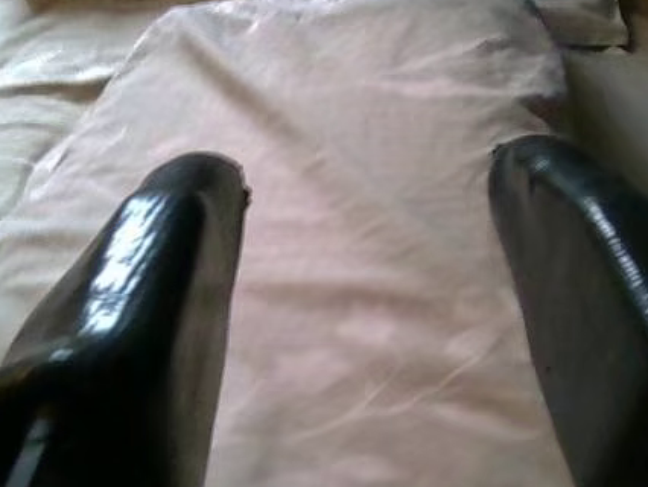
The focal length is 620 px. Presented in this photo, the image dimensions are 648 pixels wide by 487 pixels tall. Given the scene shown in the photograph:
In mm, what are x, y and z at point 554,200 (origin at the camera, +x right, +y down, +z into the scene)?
(28, -5, 73)

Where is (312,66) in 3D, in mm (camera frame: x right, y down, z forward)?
(-8, -127, 439)

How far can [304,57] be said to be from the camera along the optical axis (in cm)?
45.2

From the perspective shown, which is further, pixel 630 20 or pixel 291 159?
pixel 630 20

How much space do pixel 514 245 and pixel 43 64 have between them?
2.672 feet

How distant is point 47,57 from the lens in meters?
0.79

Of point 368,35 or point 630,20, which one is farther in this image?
point 630,20

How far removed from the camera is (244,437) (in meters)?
0.23

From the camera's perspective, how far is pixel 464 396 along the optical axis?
220 mm

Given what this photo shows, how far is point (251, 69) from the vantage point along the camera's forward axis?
45.5cm

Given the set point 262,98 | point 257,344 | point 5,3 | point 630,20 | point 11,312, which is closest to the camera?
point 257,344

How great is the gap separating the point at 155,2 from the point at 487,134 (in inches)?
26.19

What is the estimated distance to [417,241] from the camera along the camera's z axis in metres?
0.28

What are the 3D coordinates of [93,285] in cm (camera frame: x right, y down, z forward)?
(-2.3, 0.4, 6.3)

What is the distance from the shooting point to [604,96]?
1.745 ft

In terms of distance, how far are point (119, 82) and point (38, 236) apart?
0.640ft

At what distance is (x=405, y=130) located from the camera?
0.35 metres

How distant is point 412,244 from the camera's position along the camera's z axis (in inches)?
11.21

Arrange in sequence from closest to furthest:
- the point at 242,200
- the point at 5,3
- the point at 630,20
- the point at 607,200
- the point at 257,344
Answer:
the point at 607,200, the point at 242,200, the point at 257,344, the point at 630,20, the point at 5,3

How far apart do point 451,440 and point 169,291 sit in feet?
0.56

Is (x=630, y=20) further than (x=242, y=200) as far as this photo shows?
Yes

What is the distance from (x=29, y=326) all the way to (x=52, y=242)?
32.3 centimetres

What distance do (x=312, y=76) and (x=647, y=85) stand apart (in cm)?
32.6
